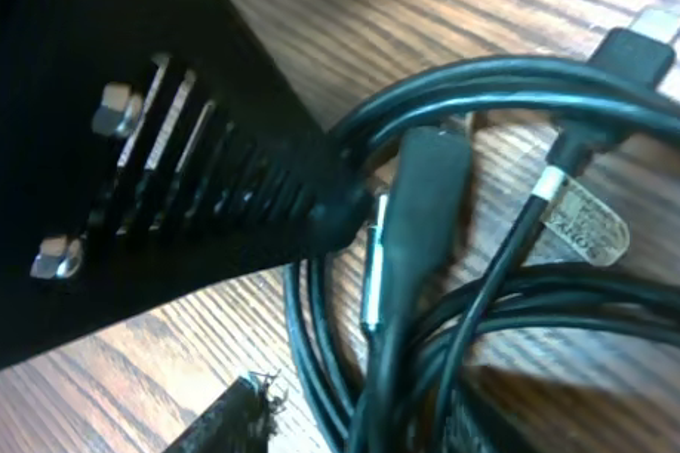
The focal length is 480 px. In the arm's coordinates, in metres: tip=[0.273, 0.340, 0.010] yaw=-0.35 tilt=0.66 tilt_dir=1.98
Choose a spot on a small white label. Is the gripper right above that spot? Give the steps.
Small white label: at (584, 228)
Going straight down, the gripper lands at: (365, 402)
Error right in the picture ≈ 0.039 m
Error up in the picture ≈ 0.034 m
Picture right, in the arm's axes = (cos(yaw), sin(yaw)) = (cos(-0.35), sin(-0.35)) = (0.939, -0.343)
Picture up, in the arm's axes = (-sin(yaw), cos(yaw)) = (0.343, 0.939)
Move = error right · picture right + error up · picture up = 0.039 · (0.939, -0.343) + 0.034 · (0.343, 0.939) = (0.048, 0.019) m
Target = tip + move = (0.273, 0.340) + (0.048, 0.019) = (0.321, 0.359) m
Length of the move = √(0.048² + 0.019²) = 0.052 m
Lined up (within 0.02 m)? 0.052 ≥ 0.02, so no
